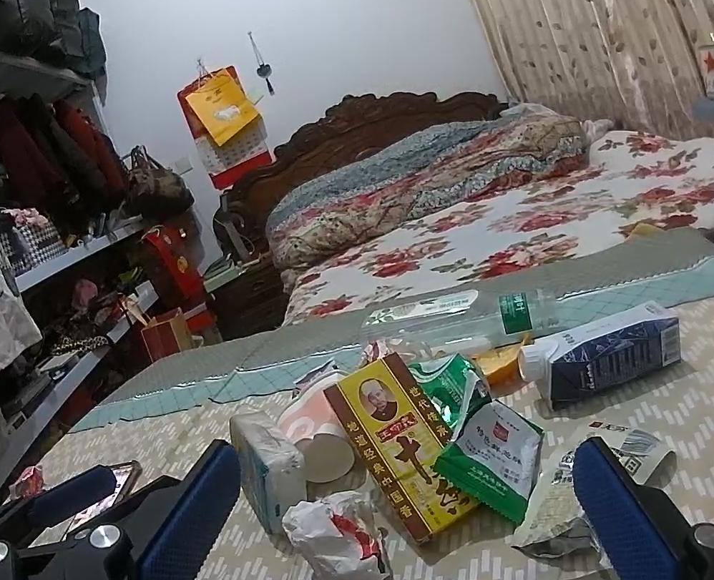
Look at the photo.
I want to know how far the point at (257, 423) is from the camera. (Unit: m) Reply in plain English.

Around 0.35 meters.

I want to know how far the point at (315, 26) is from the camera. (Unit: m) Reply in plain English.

Around 2.27 meters.

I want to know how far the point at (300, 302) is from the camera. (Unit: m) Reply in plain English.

Around 1.19 meters.

